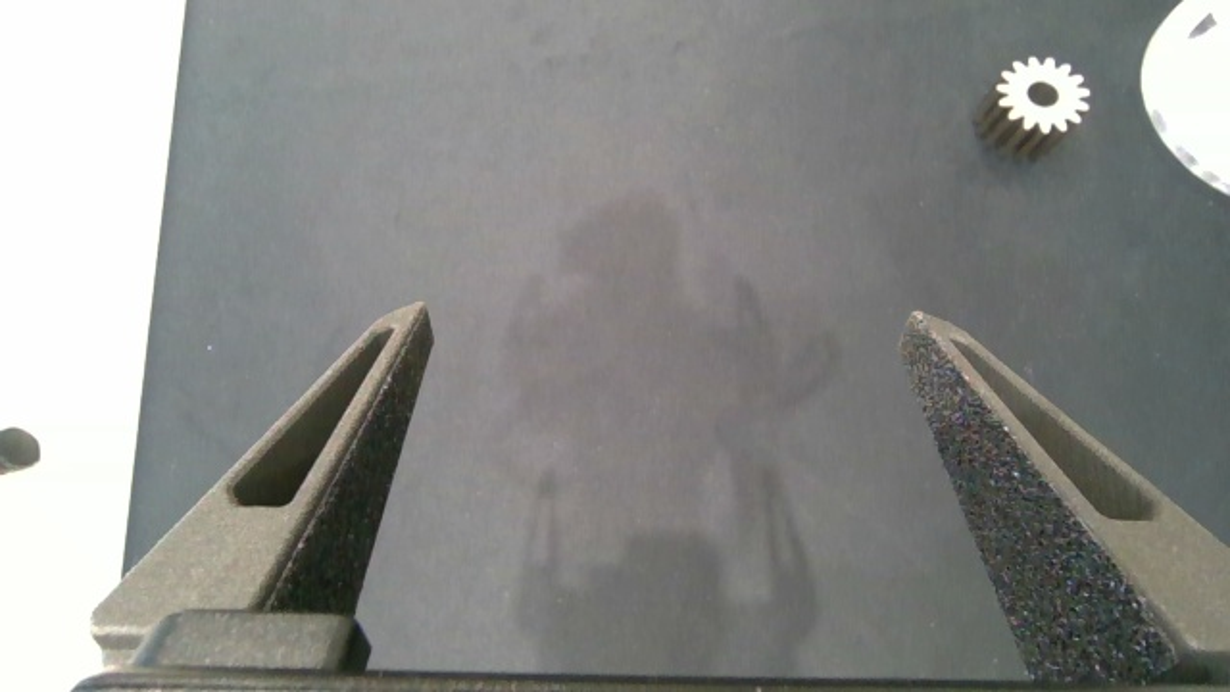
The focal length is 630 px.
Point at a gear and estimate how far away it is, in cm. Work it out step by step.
Position in the image: (1031, 108)
Endpoints: (1001, 81), (1063, 135)
Span in pixels = sqrt((1063 - 1001)^2 + (135 - 81)^2) = 82 px
Actual span ≈ 3.9 cm
Distance = focal length * actual span / span in pixels = 630 * 3.9 / 82 = 30.0 cm
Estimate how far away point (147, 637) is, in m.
0.061
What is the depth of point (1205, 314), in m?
0.297
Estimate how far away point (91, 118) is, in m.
0.370
